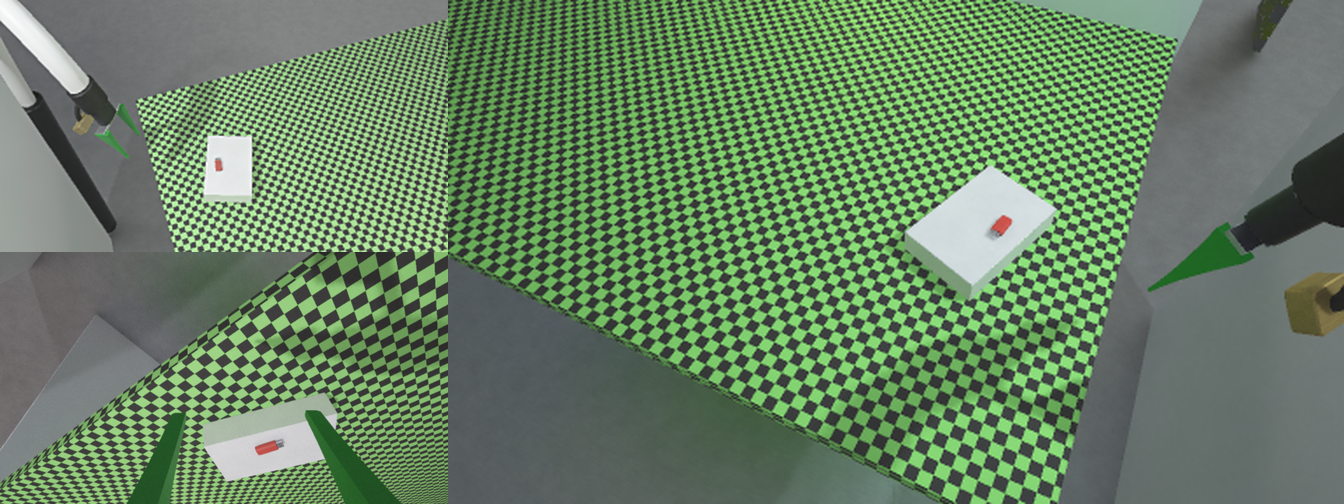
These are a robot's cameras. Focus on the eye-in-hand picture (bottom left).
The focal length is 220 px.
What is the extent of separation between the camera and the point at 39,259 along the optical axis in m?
0.976

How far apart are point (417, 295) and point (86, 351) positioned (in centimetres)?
110.0

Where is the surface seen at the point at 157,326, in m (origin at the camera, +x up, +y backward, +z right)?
(0.286, -1.244, -0.368)

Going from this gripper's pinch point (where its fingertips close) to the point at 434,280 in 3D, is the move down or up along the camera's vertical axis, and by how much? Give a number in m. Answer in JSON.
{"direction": "up", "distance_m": 0.116}

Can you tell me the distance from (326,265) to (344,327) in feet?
0.255

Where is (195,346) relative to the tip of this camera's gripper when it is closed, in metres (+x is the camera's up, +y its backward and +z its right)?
(0.055, -0.145, -0.044)

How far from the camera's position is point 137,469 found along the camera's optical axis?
411 millimetres

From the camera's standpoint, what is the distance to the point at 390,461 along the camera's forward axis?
19.79 inches

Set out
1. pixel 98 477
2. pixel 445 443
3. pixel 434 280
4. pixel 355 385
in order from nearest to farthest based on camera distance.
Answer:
pixel 434 280
pixel 355 385
pixel 98 477
pixel 445 443

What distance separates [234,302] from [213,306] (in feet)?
0.375

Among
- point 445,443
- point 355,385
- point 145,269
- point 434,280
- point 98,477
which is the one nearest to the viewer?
point 434,280

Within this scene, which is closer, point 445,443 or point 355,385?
point 355,385

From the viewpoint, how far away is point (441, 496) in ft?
2.361

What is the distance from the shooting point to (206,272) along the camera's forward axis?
3.555ft

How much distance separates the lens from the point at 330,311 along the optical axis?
0.235 metres

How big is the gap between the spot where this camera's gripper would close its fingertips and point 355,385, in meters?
0.268

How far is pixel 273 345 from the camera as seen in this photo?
0.839ft

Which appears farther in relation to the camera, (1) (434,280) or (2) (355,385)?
(2) (355,385)

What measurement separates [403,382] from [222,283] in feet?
3.191

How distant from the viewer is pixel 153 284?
1094 mm

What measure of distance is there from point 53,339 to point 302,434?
142.4 centimetres

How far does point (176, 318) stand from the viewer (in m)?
1.223

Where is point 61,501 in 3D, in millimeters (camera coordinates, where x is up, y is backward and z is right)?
(-254, -462, -335)

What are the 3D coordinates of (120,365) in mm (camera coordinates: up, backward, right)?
(61, -1115, -515)

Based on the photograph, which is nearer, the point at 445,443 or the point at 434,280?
the point at 434,280

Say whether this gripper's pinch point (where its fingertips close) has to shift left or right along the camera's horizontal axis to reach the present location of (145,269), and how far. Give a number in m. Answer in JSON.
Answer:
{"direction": "left", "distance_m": 0.380}

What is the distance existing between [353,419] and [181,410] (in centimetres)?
28.4
